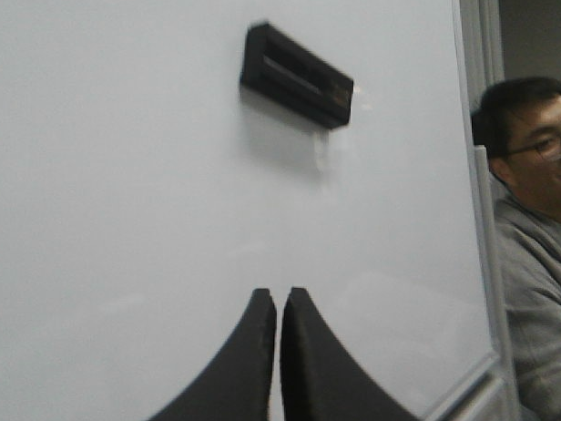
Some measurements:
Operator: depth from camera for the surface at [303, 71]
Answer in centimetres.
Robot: Roughly 38.7 centimetres.
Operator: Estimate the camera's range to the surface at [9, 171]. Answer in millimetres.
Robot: Roughly 248 millimetres.
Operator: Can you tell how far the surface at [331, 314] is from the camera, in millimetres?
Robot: Roughly 454 millimetres.
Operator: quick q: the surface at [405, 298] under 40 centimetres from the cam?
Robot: No.
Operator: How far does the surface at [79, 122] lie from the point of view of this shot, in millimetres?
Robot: Roughly 275 millimetres.
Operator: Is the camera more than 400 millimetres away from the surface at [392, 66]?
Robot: Yes.
